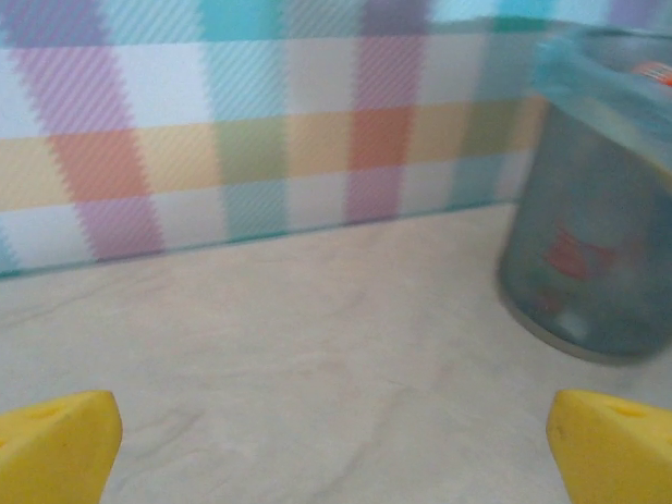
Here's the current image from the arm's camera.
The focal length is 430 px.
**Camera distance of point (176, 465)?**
The camera is 36.2 cm from point (176, 465).

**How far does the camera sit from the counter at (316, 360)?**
Looks like 45.1 cm.

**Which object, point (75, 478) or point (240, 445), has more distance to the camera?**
My answer is point (240, 445).

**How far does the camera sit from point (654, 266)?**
It's 37.1 cm away.

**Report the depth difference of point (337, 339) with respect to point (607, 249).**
Around 9.0 cm, I think.

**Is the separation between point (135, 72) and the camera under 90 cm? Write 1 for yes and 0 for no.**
1

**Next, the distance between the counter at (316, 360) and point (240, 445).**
I get 11.3 cm.

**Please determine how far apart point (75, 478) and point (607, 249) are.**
Around 42.6 cm.

